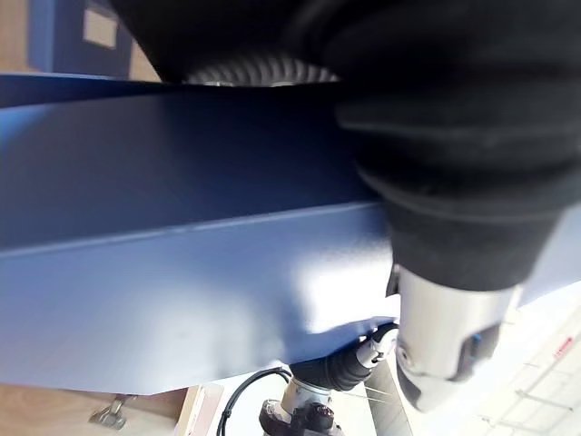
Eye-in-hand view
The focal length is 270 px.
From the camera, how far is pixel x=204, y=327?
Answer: Around 3.8 inches
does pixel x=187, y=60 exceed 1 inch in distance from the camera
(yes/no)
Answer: Yes
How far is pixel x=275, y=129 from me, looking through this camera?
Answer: Around 2.9 inches
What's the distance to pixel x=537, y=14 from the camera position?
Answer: Around 1.5 inches
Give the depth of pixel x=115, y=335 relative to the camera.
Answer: Around 3.2 inches
